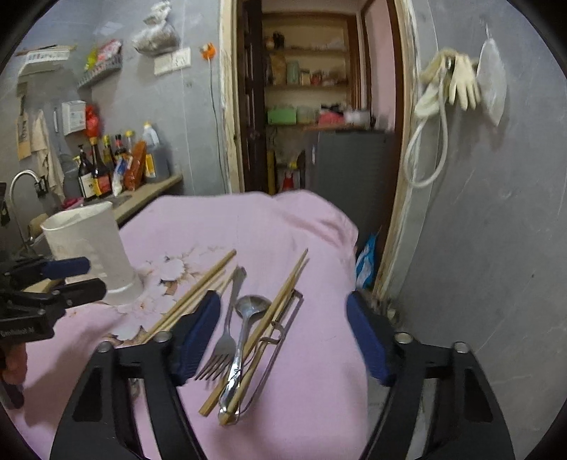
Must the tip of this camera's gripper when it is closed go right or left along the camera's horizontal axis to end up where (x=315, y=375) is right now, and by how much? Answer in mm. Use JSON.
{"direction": "right", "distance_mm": 29}

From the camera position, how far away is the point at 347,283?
268 mm

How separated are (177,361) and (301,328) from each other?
16.4cm

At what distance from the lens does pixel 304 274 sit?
28.0cm

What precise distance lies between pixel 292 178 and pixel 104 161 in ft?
4.640

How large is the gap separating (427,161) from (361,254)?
70.2 cm

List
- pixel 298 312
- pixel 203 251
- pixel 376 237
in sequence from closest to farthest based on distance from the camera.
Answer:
1. pixel 298 312
2. pixel 203 251
3. pixel 376 237

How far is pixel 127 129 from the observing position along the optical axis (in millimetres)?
719

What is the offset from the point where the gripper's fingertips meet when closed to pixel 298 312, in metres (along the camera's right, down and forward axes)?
(0.018, 0.046, 0.097)

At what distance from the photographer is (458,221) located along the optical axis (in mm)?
574

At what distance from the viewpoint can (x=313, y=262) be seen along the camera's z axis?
0.983 ft

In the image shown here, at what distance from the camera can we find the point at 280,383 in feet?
0.516

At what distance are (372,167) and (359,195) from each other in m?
0.183

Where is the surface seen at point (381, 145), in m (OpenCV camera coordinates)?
(0.562, -0.508, 1.058)

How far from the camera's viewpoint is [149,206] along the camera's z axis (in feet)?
1.666

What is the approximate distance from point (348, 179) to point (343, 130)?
281 mm

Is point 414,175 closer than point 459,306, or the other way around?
point 459,306

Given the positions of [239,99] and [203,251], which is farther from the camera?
[239,99]

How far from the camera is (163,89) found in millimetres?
637

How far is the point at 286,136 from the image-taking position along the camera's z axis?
76.61 inches

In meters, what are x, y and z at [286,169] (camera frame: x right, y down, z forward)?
(0.047, -0.613, 1.931)

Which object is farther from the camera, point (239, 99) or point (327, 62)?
point (327, 62)

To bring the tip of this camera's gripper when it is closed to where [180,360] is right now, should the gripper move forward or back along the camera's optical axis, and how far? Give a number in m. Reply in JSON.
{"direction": "back", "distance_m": 0.066}

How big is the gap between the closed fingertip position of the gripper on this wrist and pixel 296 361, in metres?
0.092

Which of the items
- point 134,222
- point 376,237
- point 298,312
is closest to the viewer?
point 298,312

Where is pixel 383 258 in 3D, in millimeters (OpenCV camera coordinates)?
(524, 112, 1025)

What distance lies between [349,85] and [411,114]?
134.1 centimetres
